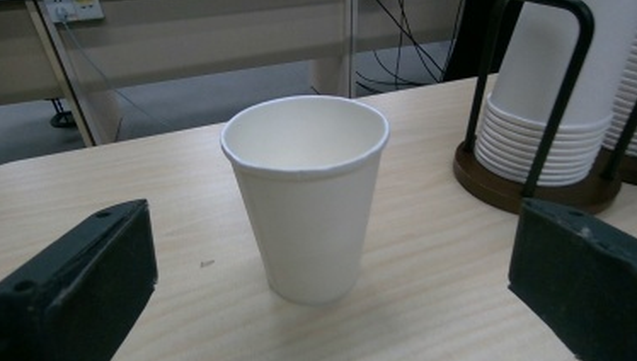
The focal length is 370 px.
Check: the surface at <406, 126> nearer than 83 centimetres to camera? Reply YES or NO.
YES.
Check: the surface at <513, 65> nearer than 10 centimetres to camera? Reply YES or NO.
NO.
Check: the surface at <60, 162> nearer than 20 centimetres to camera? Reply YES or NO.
NO.
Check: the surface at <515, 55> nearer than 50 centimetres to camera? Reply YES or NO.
YES.
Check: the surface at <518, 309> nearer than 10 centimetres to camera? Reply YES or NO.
NO.
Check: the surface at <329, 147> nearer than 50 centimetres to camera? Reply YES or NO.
YES.
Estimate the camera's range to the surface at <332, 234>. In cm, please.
16.1 centimetres, roughly.
